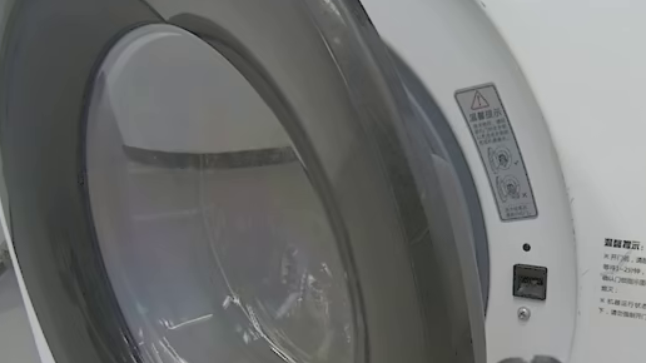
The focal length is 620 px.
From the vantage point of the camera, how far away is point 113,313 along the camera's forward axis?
22.32 inches

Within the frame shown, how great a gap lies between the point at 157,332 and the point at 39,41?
0.234m

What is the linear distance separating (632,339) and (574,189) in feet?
0.308

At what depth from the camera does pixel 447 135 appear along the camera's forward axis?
0.386m

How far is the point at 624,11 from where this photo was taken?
292 millimetres

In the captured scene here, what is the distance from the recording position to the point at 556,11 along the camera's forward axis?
1.027 ft

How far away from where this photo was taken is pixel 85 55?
485 mm

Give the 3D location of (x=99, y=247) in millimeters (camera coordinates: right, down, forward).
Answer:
(-176, 56, 564)

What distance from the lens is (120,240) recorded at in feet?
1.833

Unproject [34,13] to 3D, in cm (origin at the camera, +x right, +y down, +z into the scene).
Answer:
(-18.0, -10.6, 47.9)

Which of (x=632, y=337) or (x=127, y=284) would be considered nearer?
(x=632, y=337)

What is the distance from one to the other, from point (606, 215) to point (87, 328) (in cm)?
44.3

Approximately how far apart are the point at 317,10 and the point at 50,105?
31.9 cm

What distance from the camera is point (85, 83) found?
50.1cm

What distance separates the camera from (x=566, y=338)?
0.350 metres

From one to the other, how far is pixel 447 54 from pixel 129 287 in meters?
0.341

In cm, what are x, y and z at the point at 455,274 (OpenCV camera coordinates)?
(5.3, 3.8, 25.2)

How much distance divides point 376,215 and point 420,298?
0.129ft

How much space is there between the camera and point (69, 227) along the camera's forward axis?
0.565m
